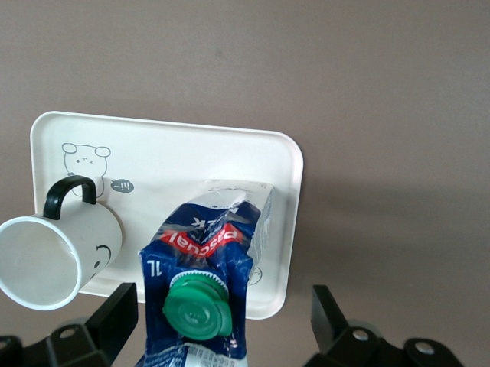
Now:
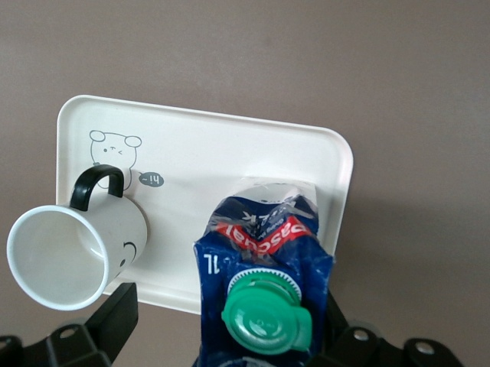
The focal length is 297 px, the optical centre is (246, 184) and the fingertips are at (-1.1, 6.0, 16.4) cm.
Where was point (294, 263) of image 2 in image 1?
[222, 265]
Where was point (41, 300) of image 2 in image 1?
[23, 302]
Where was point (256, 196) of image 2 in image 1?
[208, 202]
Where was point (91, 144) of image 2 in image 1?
[64, 156]
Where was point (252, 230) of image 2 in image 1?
[197, 235]
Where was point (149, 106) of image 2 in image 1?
[114, 119]
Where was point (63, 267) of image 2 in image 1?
[42, 271]
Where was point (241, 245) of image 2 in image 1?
[183, 250]
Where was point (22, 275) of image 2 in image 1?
[4, 281]
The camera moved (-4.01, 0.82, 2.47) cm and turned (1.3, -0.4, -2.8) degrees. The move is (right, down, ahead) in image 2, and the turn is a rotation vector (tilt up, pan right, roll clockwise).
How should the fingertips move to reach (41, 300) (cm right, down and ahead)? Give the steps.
Match in image 1: (23, 302)
Lens distortion: small, but the shift is too small to rely on once the turn is undone
Estimated depth ≈ 26.5 cm
Right of the camera ≈ -18.5 cm
Down from the camera ≈ 10.5 cm
Offset = (right, down, depth) − fingertips = (-18.5, 10.5, 26.5) − (-1.1, 6.0, 16.4) = (-17.4, 4.5, 10.1) cm
Between the fingers? no
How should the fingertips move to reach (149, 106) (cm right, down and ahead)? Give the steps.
Match in image 1: (114, 119)
Lens distortion: small
Corrected for the turn = (114, 119) rotated by (-1.3, 0.4, 2.8) degrees = (120, 120)
Shift in x = 120 − 149 = -29 px
Pixels from centre = 120 − 246 = -126 px
Depth = (focal length × move right − pixels from centre × move ahead) / shift = (297 × (-4.01) − (-126) × 2.47) / (-29) = (-1190.97 − (-311.22)) / (-29) = -879.75 / (-29) = 30.3 cm
Right of the camera = (x − centre x) × depth / focal length = (149 − 246) × 30.3 / 297 = -9.9 cm
Down from the camera = (y − centre y) × depth / focal length = (106 − 184) × 30.3 / 297 = -8.0 cm
Offset = (right, down, depth) − fingertips = (-9.9, -8.0, 30.3) − (-1.1, 6.0, 16.4) = (-8.8, -14.0, 13.9) cm
Between the fingers? no
